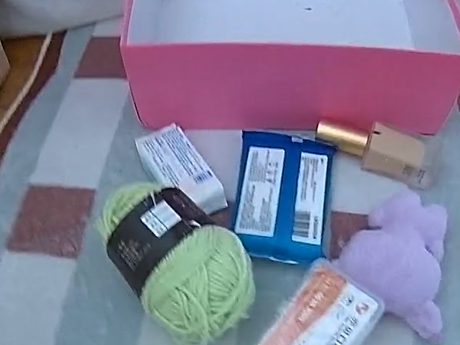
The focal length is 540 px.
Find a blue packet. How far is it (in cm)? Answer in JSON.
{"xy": [280, 212], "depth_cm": 41.2}
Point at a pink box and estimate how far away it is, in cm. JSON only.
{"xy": [269, 21], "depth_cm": 54.1}
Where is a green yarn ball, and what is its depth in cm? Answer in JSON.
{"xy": [200, 290], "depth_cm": 33.0}
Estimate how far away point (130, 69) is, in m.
0.416
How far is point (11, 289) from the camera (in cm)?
41.4
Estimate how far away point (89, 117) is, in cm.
50.2
